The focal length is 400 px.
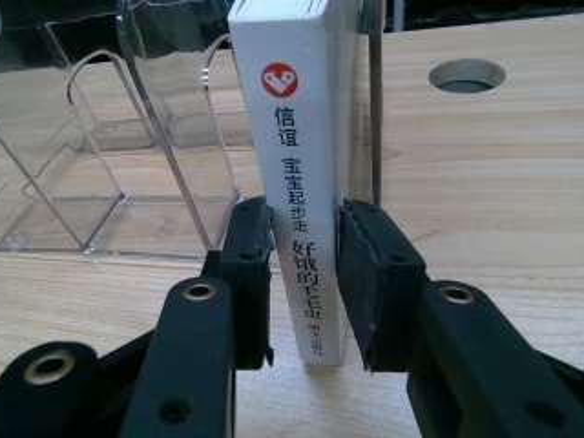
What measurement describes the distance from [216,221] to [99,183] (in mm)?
82

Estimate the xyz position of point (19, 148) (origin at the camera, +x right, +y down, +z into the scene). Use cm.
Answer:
(-12.3, -3.2, 17.2)

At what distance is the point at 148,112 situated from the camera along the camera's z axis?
142 millimetres

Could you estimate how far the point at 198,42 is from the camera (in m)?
0.18

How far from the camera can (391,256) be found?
0.254 feet

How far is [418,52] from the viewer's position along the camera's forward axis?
0.32 meters

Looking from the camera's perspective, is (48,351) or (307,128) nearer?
(48,351)

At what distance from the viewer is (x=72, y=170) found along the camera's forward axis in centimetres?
20.4

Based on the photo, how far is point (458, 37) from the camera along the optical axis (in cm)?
33.0

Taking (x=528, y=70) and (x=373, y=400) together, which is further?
(x=528, y=70)

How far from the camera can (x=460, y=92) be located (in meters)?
0.30

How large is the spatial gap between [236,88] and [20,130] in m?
0.19

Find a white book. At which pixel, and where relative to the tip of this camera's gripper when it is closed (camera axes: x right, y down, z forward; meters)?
(298, 183), offset (-0.002, -0.014, -0.024)

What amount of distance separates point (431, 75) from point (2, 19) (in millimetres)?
269

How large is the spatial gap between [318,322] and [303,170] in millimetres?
64

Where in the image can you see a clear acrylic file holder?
(95,156)

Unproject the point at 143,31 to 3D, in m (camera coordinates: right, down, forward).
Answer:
(-0.052, -0.065, 0.135)

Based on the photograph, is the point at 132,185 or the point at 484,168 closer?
the point at 484,168

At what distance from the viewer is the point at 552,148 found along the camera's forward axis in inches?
8.79
